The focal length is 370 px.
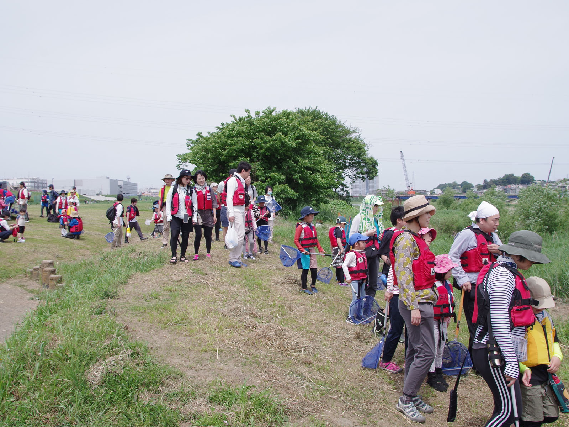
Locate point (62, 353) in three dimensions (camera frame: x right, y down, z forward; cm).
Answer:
(-216, 136, 357)

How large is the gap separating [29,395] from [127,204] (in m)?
50.7

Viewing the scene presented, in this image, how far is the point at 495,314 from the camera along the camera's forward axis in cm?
262

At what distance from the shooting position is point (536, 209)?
19.1 meters

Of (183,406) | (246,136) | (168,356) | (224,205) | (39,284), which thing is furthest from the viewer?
(246,136)

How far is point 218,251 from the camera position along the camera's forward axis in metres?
9.63

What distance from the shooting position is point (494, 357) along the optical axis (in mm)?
2581

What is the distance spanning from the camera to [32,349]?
142 inches

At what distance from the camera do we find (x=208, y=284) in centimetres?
647

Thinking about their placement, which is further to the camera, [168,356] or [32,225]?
[32,225]

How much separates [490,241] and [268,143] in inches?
685

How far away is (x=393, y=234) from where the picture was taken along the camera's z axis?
463 cm

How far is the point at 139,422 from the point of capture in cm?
295

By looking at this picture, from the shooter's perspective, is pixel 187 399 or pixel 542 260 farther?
pixel 187 399

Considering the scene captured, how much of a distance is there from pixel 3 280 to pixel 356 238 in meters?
7.54

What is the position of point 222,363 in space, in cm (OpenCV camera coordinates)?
(-66, 160, 394)

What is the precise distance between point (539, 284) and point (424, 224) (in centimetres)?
105

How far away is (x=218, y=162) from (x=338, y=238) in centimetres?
1490

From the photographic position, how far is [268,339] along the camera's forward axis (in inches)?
181

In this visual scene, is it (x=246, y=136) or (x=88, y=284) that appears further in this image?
(x=246, y=136)

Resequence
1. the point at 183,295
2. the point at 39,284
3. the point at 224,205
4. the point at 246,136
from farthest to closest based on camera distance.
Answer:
1. the point at 246,136
2. the point at 224,205
3. the point at 39,284
4. the point at 183,295

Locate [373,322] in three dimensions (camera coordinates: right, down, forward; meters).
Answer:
(1.40, 1.71, 5.79)

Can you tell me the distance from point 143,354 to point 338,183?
95.2 feet
